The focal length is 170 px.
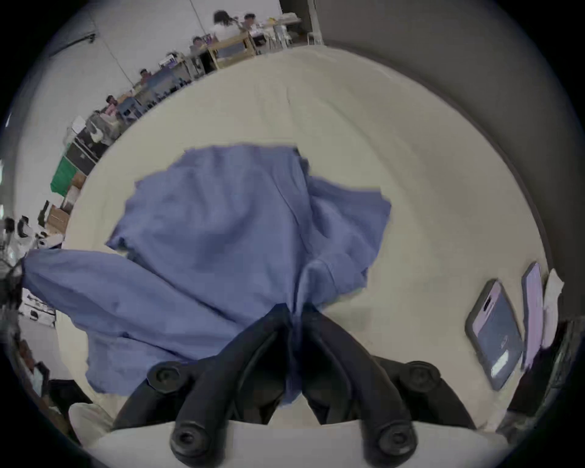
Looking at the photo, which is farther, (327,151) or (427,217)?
(327,151)

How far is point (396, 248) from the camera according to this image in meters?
0.143

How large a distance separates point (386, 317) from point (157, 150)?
0.533m

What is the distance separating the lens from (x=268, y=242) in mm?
187

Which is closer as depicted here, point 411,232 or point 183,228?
point 411,232

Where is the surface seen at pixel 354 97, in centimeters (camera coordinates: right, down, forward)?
(11.4, -25.2, 24.1)

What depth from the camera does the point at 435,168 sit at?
162mm

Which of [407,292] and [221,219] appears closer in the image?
[407,292]

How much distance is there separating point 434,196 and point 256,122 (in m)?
0.284

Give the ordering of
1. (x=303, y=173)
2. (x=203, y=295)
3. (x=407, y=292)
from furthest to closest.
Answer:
(x=303, y=173) > (x=203, y=295) > (x=407, y=292)

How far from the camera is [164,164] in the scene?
27.0 cm

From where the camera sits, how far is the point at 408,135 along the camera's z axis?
0.620 ft

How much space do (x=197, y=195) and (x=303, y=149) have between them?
0.522 feet

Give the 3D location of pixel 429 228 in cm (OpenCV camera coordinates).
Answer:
(13.9, -0.5, 14.0)

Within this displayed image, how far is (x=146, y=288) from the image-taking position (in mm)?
181

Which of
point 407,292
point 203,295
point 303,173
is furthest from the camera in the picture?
point 303,173

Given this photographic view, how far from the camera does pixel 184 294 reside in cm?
18.3

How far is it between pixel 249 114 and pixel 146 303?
1.176 feet

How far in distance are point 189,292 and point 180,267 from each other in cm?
3.4

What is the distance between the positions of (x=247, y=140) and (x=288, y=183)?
0.104 meters

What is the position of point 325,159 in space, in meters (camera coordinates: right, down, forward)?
(0.040, -0.090, 0.193)

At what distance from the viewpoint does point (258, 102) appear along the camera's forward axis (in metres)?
0.283

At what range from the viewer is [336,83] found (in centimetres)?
27.2
